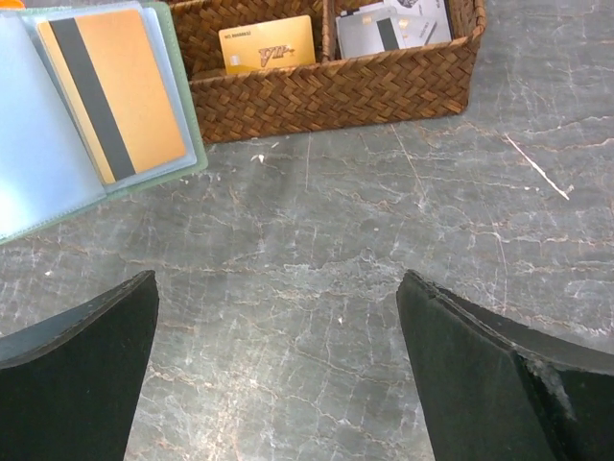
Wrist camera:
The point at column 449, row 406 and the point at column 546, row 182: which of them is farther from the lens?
The point at column 546, row 182
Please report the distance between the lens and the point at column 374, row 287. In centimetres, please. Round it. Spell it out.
Thirty-one centimetres
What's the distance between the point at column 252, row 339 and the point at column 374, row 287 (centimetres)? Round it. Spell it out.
Ten centimetres
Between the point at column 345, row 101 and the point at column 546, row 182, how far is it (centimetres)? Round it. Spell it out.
Sixteen centimetres
